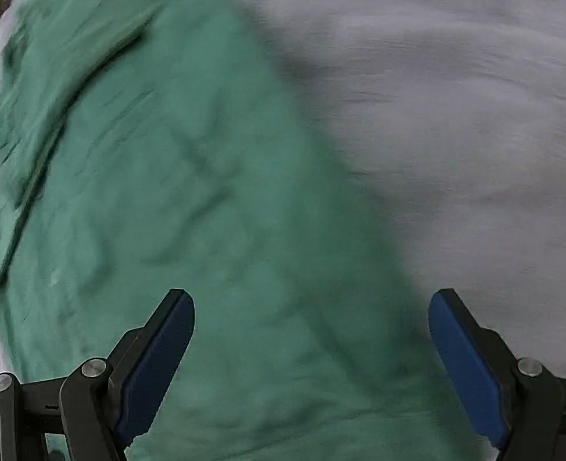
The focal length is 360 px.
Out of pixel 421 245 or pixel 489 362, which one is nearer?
pixel 489 362

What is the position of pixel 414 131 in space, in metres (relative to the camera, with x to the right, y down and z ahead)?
(0.054, -0.041, 0.138)

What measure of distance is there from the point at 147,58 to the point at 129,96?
0.096 feet

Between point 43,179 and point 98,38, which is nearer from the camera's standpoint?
point 98,38

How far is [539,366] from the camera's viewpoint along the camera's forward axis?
0.064 m

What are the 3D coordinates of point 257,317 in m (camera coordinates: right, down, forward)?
(-0.012, 0.040, 0.163)

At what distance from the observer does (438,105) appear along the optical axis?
0.132m

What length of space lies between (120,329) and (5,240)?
30.6 cm

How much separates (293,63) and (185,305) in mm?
125

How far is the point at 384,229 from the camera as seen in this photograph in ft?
0.475

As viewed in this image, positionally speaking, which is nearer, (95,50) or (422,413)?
(422,413)

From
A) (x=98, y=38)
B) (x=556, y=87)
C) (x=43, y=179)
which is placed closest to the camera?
(x=556, y=87)

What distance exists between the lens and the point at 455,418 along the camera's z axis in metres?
0.120

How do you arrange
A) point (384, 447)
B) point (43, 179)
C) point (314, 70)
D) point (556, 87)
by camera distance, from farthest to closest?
point (43, 179)
point (314, 70)
point (384, 447)
point (556, 87)

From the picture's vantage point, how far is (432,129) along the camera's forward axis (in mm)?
134

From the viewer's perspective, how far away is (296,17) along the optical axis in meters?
0.163

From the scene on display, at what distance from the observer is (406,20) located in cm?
13.5

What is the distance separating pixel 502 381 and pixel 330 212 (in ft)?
0.322

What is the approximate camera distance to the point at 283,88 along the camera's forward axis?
0.529 feet

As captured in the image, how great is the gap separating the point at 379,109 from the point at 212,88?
0.085m

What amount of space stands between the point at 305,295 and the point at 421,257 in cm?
5.1

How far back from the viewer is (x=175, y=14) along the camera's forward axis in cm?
19.5

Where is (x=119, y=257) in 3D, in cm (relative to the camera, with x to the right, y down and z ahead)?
(-10.6, 1.9, 21.6)
